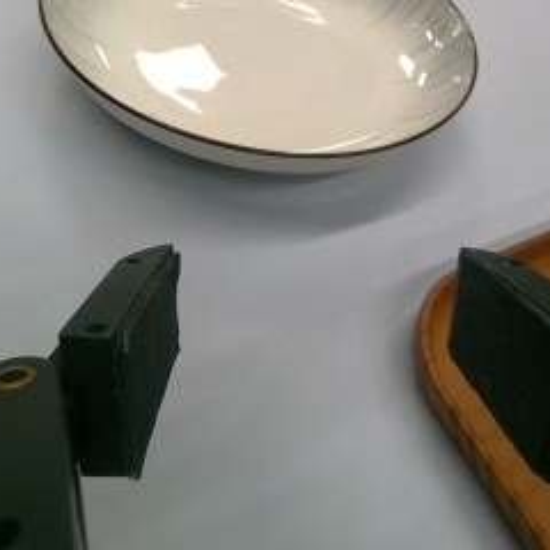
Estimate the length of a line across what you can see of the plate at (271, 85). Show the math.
Physical size ≈ 15.1 cm
Edges: (85, 85), (473, 85)
Apparent size = 473 - 85 = 388 px
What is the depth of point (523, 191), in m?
0.218
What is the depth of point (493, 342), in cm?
8.9
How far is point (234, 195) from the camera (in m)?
0.190
